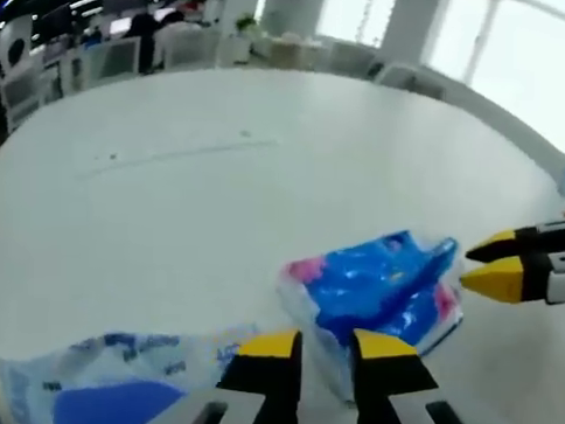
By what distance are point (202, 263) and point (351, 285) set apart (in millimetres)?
112

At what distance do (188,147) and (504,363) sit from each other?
431mm

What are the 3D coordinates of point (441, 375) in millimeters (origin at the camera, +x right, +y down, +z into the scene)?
(110, 119, 122)

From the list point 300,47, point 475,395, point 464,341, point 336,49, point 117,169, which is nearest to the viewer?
point 475,395

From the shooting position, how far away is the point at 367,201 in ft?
0.873

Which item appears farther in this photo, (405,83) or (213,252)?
(405,83)

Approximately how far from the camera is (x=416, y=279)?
0.492 feet

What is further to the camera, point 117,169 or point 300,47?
point 300,47

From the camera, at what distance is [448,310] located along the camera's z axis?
161mm

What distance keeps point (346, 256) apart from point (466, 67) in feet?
8.188

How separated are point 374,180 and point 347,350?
0.768 feet

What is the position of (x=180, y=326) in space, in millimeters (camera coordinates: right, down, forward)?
(-70, 73, 141)

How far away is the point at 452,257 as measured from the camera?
160 millimetres

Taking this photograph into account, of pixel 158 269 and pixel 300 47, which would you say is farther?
pixel 300 47

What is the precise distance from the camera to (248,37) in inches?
100.19

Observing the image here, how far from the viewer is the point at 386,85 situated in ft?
3.519

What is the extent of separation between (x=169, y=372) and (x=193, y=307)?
5.0 centimetres

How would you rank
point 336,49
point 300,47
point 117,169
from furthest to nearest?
point 300,47 > point 336,49 > point 117,169

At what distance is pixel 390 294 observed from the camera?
0.141 meters

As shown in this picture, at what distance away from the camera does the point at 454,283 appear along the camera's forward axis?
188mm

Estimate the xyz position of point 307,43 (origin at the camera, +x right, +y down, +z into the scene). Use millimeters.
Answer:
(213, -2041, 2500)

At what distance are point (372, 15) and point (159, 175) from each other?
348.7cm

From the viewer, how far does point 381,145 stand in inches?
15.68
